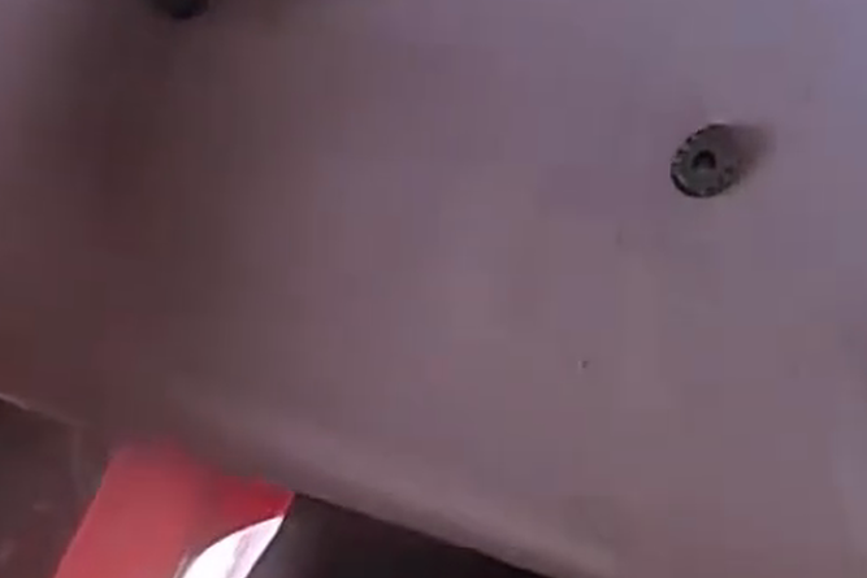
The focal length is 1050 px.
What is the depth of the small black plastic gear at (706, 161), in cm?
31.4
